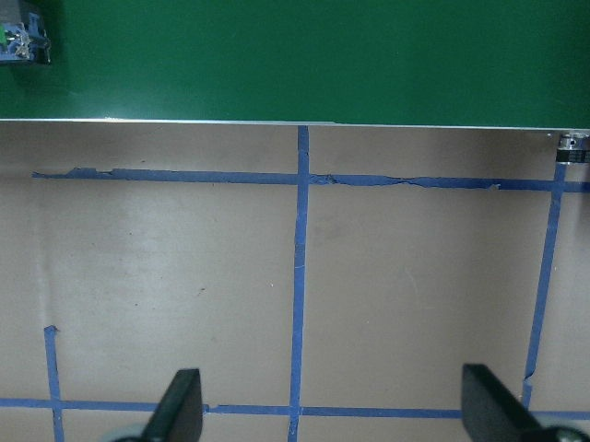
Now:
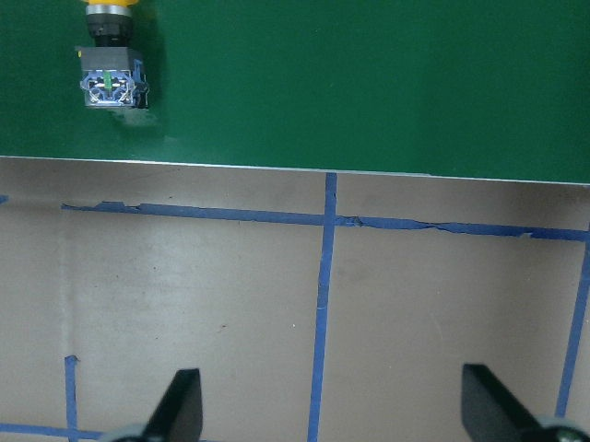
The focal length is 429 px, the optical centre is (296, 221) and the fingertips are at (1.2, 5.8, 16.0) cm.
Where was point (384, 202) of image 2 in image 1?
[357, 158]
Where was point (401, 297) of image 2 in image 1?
[376, 253]
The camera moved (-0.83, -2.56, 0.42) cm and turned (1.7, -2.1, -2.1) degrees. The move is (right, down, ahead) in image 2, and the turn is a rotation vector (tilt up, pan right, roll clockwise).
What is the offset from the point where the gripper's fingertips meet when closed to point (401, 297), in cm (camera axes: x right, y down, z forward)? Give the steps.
Same point in image 1: (376, 253)
Lens distortion: small
Without the rotation = (376, 253) rotated by (-1.7, 2.1, 2.1) degrees = (391, 269)
Disparity in y = 269 - 297 = -28 px
Pixels from centre = 269 - 221 = 48 px
Depth = (focal length × move down - pixels from centre × move ahead) / disparity = (429 × (-2.56) - 48 × 0.42) / (-28) = (-1098.24 - 20.16) / (-28) = -1118.4 / (-28) = 39.9 cm
Right of the camera = (x - centre x) × depth / focal length = (401 - 296) × 39.9 / 429 = 9.8 cm
Down from the camera = (y - centre y) × depth / focal length = (297 - 221) × 39.9 / 429 = 7.1 cm
Offset = (right, down, depth) - fingertips = (9.8, 7.1, 39.9) - (1.2, 5.8, 16.0) = (8.6, 1.3, 23.9) cm
Between the fingers? no
